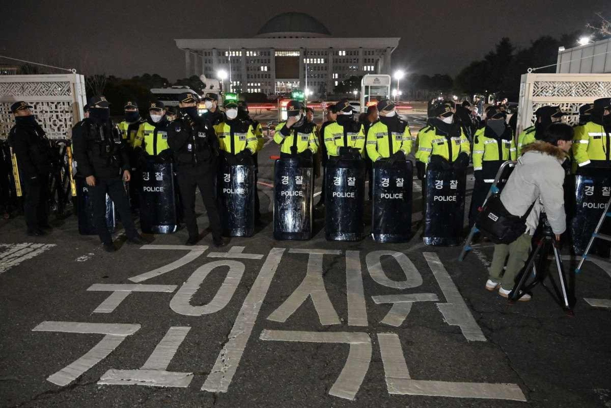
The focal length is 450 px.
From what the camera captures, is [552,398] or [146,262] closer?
[552,398]

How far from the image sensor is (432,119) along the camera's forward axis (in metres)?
6.45

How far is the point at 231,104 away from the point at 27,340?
13.4 ft

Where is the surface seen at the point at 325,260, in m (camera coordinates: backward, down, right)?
(-5.95, 0.74, 0.26)

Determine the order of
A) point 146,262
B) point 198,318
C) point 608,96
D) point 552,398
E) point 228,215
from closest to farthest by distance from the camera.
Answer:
1. point 552,398
2. point 198,318
3. point 146,262
4. point 228,215
5. point 608,96

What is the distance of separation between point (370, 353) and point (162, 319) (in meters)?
1.99

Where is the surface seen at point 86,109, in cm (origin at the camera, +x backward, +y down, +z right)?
(-645, -134, -312)

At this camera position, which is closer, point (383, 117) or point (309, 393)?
point (309, 393)

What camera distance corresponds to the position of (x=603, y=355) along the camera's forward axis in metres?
3.73

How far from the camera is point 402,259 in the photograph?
5973mm

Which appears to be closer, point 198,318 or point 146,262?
point 198,318

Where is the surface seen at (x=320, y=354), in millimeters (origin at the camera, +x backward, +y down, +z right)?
(-3730, 1235, 124)

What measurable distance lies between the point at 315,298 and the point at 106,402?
7.43ft

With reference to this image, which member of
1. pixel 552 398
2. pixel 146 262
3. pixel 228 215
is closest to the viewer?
pixel 552 398

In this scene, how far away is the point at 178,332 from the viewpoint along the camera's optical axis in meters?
4.09

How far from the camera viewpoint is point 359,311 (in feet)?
14.8

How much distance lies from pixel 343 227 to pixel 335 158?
101 cm

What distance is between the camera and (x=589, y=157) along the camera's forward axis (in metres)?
6.46

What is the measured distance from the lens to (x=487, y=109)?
29.2ft

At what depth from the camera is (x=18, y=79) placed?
9016 millimetres

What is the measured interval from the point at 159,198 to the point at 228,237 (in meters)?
1.24

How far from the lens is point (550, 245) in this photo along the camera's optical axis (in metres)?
4.61

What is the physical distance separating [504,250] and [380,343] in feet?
6.30
